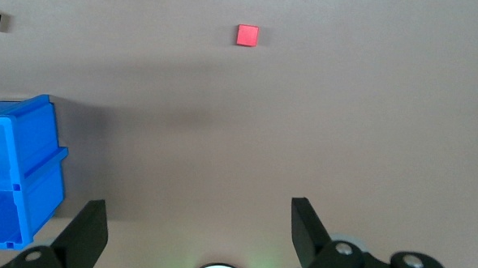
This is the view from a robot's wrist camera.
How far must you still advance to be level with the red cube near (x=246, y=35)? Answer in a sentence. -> The approach depth from the fingertips to the red cube near (x=246, y=35) is about 41.1 cm.
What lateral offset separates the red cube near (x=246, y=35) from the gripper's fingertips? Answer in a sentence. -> With respect to the gripper tips, the lateral displacement of the red cube near (x=246, y=35) is 6.1 cm right.
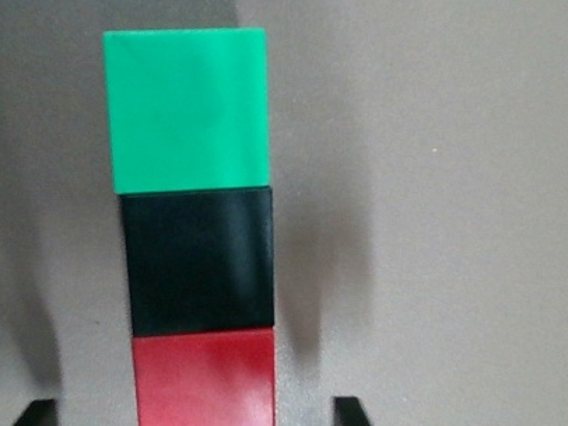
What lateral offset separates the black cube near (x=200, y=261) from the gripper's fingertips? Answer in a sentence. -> With respect to the gripper tips, the lateral displacement of the black cube near (x=200, y=261) is 0.4 cm right.
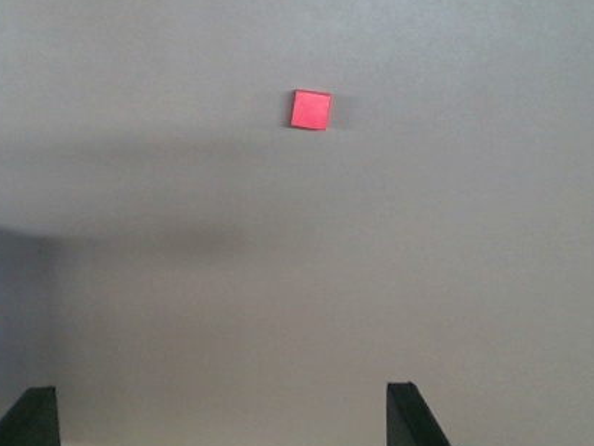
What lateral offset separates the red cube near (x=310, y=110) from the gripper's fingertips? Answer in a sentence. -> With respect to the gripper tips, the lateral displacement of the red cube near (x=310, y=110) is 6.4 cm right.
